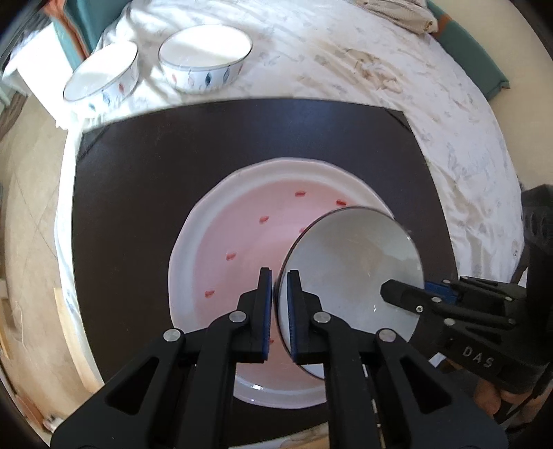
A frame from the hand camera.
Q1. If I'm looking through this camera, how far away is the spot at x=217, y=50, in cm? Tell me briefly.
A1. Approximately 22.7 cm.

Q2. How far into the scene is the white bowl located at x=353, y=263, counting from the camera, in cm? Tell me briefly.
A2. About 14.0 cm from the camera.

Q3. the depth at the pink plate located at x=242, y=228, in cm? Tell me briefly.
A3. The pink plate located at x=242, y=228 sits about 16.2 cm away.

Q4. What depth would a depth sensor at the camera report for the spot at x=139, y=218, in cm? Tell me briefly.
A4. Roughly 16.6 cm from the viewpoint.

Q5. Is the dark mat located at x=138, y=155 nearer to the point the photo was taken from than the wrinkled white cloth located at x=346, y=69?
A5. yes

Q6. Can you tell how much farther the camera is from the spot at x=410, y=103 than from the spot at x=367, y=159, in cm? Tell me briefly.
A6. It's 5.3 cm deeper.

